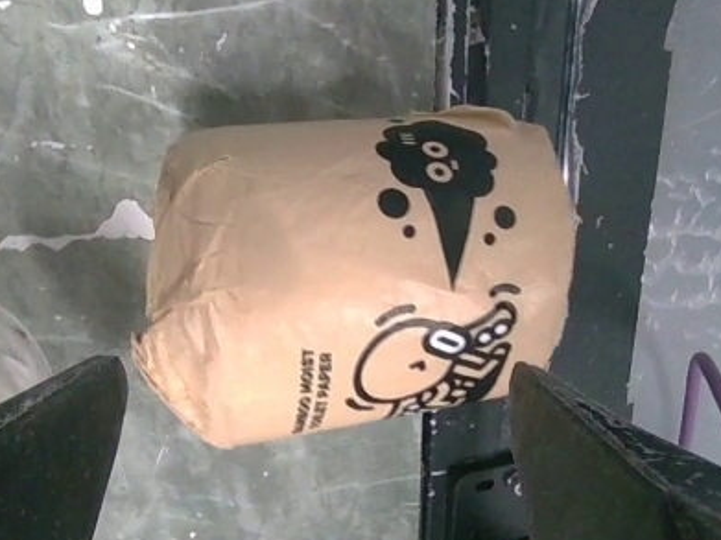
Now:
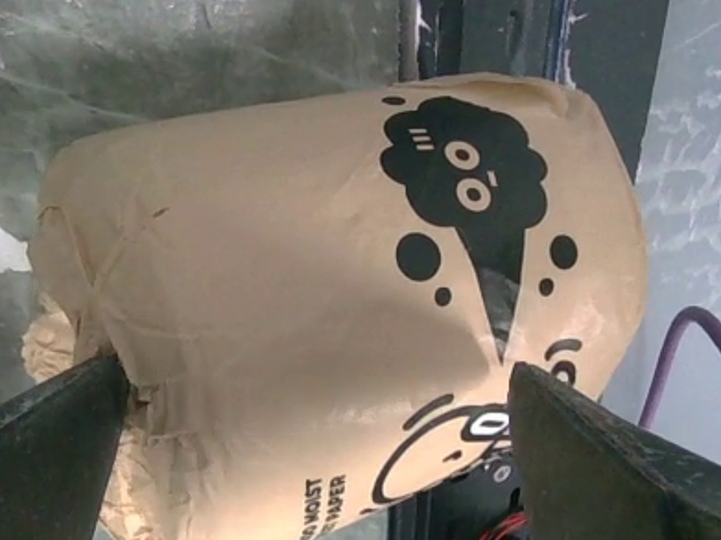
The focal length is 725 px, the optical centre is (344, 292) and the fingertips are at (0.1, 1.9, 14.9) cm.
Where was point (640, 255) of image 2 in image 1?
[574, 233]
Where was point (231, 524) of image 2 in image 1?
[241, 377]
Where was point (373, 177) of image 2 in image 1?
[368, 154]
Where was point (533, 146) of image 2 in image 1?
[489, 149]
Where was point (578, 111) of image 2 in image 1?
[528, 133]
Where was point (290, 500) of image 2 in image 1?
[288, 364]
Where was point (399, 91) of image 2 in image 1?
[403, 117]
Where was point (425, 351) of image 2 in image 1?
[393, 267]
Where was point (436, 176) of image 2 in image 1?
[413, 158]
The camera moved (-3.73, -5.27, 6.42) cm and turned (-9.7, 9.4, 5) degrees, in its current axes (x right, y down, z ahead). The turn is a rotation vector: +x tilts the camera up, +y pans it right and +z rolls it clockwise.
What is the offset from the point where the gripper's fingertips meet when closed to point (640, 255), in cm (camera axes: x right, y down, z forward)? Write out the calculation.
In image 1: (574, 233)
Lens distortion: small
Corrected for the turn = (574, 233) rotated by (9.7, -9.4, -5) degrees = (442, 96)
Parallax in x = 442 - 640 = -198 px
Pixels from centre = 442 - 344 = 98 px
Depth = (focal length × move right - pixels from centre × move ahead) / parallax = (725 × (-3.73) - 98 × 6.42) / (-198) = (-2704.25 - 629.16) / (-198) = -3333.41 / (-198) = 16.8 cm
Right of the camera = (x - centre x) × depth / focal length = (640 - 344) × 16.8 / 725 = 6.9 cm
Down from the camera = (y - centre y) × depth / focal length = (255 - 292) × 16.8 / 725 = -0.9 cm
From the fingertips = (right, down, depth) - fingertips = (6.9, -0.9, 16.8) - (0.1, 1.9, 14.9) = (6.8, -2.8, 1.9) cm
If I closed now, would that point be between the fingertips? no
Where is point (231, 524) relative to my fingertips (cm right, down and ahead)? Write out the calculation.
In image 1: (241, 377)
Lens distortion: small
Corrected for the turn = (241, 377) rotated by (9.7, -9.4, -5) degrees = (119, 269)
Parallax in y = 269 - 524 = -255 px
Pixels from centre = 269 - 292 = -23 px
Depth = (focal length × move down - pixels from centre × move ahead) / parallax = (725 × (-5.27) - (-23) × 6.42) / (-255) = (-3820.75 - (-147.66)) / (-255) = -3673.09 / (-255) = 14.4 cm
Right of the camera = (x - centre x) × depth / focal length = (231 - 344) × 14.4 / 725 = -2.2 cm
Down from the camera = (y - centre y) × depth / focal length = (524 - 292) × 14.4 / 725 = 4.6 cm
From the fingertips = (right, down, depth) - fingertips = (-2.2, 4.6, 14.4) - (0.1, 1.9, 14.9) = (-2.3, 2.7, -0.5) cm
If I closed now, would that point be between the fingertips? maybe
